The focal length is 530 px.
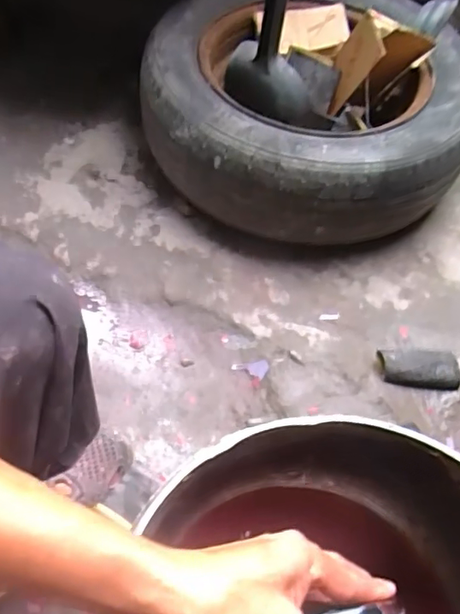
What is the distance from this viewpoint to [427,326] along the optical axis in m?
0.86

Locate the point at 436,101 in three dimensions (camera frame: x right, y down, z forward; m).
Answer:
(0.328, -0.329, 0.882)

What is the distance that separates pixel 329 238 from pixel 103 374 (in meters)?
0.43

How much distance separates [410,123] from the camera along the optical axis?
33.79 inches

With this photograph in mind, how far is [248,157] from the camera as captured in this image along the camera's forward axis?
30.93 inches

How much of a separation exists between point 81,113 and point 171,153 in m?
0.57

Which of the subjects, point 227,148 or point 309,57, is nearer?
point 227,148

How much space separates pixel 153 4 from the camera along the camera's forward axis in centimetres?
98.2

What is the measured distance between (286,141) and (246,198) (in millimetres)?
113

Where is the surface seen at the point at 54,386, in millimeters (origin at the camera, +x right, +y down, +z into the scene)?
(-113, 51, 333)

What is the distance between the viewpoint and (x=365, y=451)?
420 mm

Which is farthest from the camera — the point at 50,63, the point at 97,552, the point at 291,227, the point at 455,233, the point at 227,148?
the point at 50,63

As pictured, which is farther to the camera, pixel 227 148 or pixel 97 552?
pixel 227 148

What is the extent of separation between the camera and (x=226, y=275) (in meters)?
0.88

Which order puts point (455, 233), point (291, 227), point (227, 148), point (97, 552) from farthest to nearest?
point (455, 233), point (291, 227), point (227, 148), point (97, 552)

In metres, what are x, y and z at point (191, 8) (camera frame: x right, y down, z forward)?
(-0.071, -0.539, 0.971)

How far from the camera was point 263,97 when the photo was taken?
2.935ft

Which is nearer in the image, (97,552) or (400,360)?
(97,552)

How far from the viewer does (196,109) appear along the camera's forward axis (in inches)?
31.50

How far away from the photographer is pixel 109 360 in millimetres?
805

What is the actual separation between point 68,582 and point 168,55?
0.82 metres

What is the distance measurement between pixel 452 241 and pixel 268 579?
79.7 centimetres

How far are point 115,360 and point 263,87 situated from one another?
50.5cm
